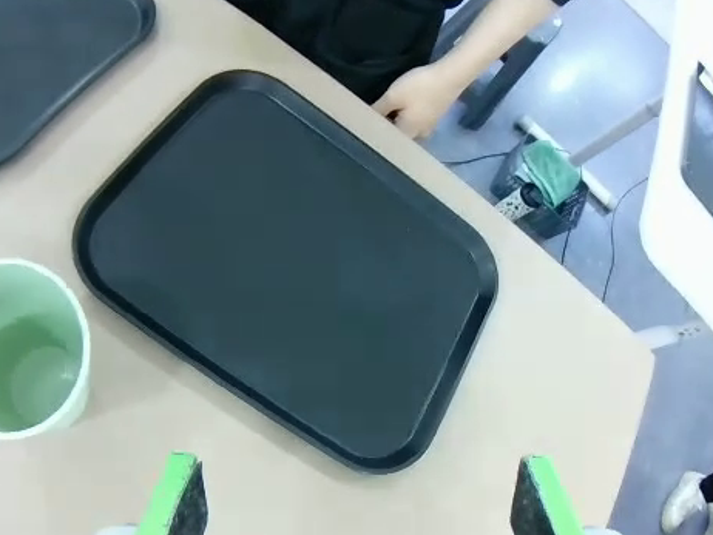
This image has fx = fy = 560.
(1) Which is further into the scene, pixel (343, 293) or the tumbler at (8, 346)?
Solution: pixel (343, 293)
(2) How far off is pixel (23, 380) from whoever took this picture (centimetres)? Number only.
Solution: 35.0
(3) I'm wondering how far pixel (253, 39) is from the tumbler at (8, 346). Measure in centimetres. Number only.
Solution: 38.2
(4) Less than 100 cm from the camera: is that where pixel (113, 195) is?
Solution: yes
